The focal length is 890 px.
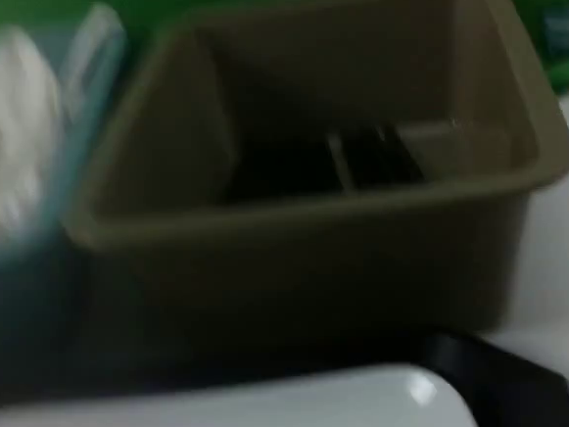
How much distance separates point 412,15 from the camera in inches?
24.27

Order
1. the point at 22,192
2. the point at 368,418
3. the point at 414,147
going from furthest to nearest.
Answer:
1. the point at 414,147
2. the point at 22,192
3. the point at 368,418

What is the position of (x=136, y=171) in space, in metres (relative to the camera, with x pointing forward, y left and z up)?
(0.484, 0.080, 0.022)

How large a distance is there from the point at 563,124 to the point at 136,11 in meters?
0.360

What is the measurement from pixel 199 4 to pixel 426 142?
18.9 cm

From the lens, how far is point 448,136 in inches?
24.70

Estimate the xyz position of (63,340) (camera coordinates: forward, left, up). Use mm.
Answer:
(454, 113, -65)

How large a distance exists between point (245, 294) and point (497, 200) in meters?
0.122

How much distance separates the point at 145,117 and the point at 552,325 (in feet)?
0.848

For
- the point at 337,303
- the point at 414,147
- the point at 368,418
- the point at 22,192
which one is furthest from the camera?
the point at 414,147

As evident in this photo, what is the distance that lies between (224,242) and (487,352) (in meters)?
0.122

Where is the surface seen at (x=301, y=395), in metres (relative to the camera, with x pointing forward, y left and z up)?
(0.375, -0.007, -0.078)

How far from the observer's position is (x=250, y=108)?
643mm

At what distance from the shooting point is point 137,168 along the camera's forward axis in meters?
0.485

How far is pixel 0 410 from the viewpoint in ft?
1.417

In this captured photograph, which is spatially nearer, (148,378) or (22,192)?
(148,378)

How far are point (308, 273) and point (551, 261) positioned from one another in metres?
0.150

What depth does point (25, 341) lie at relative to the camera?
1.439 ft

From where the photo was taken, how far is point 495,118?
52.2cm

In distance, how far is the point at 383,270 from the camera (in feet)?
1.307

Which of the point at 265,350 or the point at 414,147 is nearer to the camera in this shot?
the point at 265,350

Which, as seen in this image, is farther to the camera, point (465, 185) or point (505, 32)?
point (505, 32)

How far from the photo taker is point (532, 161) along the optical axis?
389 millimetres
